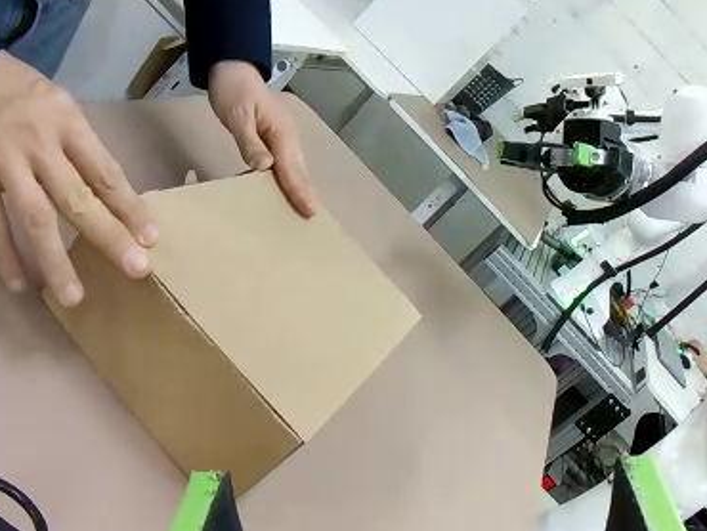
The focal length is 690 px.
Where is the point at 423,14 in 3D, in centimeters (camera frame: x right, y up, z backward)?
(22.1, 80.8, -212.2)

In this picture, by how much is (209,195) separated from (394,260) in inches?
15.90

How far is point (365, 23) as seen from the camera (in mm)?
2176

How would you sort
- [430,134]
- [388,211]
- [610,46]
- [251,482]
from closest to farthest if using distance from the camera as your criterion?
[251,482] < [388,211] < [430,134] < [610,46]

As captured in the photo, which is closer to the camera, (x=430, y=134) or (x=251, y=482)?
(x=251, y=482)

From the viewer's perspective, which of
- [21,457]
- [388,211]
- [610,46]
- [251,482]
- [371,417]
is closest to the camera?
[21,457]

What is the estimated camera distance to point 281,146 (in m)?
0.57

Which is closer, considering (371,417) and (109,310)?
(109,310)

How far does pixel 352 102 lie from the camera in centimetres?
278.3

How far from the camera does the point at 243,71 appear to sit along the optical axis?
602mm

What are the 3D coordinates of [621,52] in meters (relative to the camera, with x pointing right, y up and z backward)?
(1.266, 1.012, -3.008)

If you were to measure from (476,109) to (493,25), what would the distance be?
392 millimetres

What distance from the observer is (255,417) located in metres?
0.37

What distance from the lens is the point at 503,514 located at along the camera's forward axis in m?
0.63

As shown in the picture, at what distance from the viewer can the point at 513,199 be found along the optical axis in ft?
6.69

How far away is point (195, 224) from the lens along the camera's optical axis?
45.5cm

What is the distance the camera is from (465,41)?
2.12m

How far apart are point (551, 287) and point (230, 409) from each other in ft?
5.20

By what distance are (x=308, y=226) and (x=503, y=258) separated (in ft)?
4.42

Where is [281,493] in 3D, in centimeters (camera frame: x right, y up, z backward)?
(-4.9, -15.5, -45.3)

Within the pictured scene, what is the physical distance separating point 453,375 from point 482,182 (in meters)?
1.27

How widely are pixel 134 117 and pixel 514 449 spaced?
53.6 centimetres
